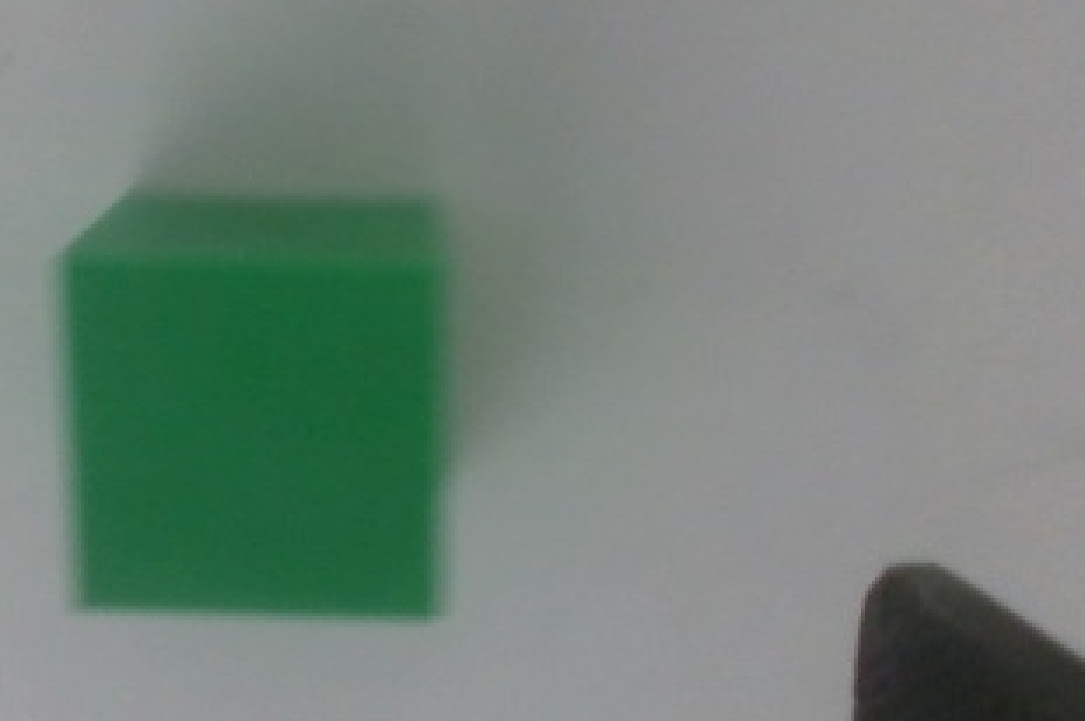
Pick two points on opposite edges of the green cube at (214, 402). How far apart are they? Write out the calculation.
Physical size ≈ 4.9 cm
Endpoints: (68, 399), (445, 409)
Size in the image = √((445 - 68)² + (409 - 399)²) = 377 px
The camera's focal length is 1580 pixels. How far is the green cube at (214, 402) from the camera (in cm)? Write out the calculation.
Distance from the camera = focal length × physical size / size in the image = 1580 × 4.9 / 377 = 20.5 cm
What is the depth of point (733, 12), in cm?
23.8
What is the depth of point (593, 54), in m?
0.24
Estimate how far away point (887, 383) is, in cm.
24.7
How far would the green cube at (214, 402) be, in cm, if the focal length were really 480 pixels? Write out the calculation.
Distance from the camera = focal length × physical size / size in the image = 480 × 4.9 / 377 = 6.2 cm
